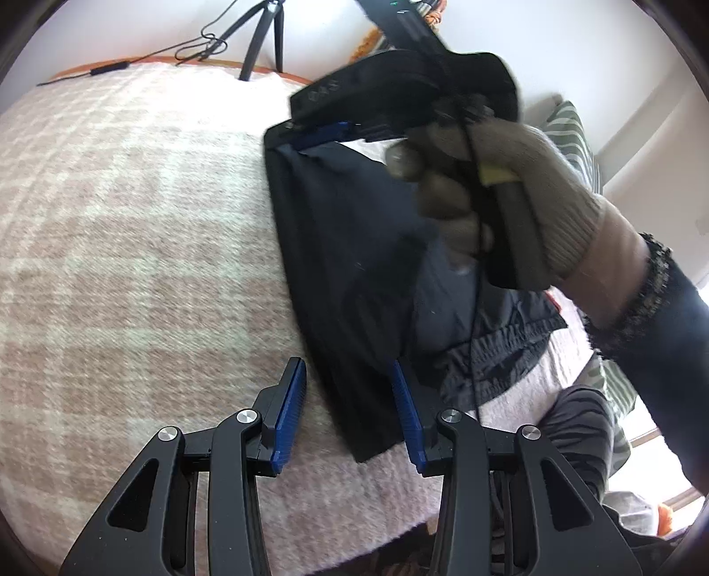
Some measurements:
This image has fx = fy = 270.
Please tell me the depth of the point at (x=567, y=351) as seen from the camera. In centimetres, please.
Around 33.2 centimetres.
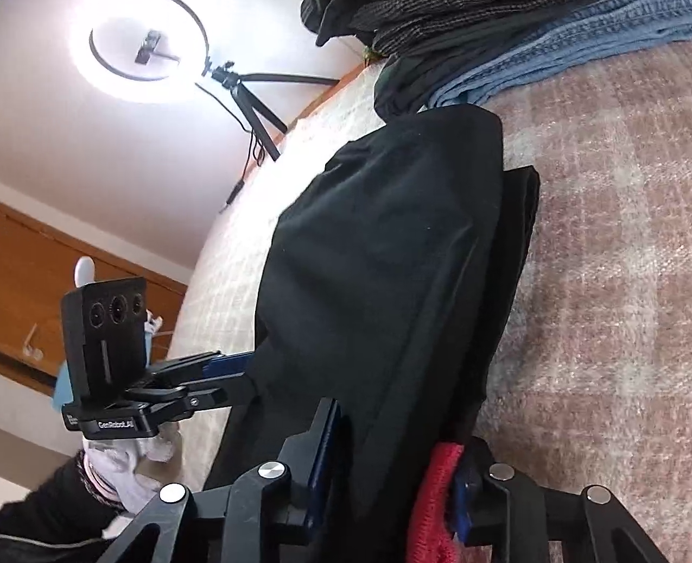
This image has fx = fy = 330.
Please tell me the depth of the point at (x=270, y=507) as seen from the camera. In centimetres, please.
Around 6.2 centimetres.
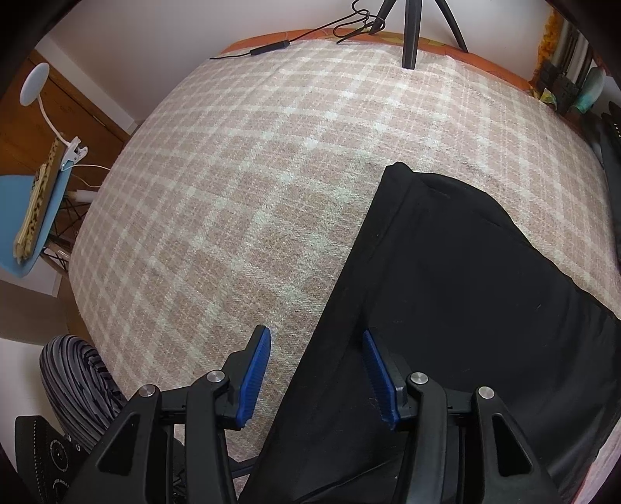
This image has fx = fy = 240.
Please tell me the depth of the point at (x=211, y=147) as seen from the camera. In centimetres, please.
Around 21.6 centimetres.
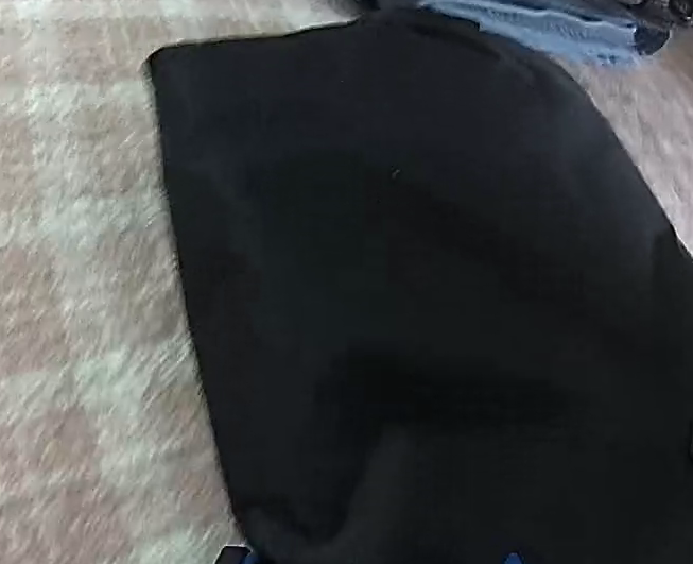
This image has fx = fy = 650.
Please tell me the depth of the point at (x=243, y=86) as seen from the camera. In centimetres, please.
Around 17.0 centimetres.
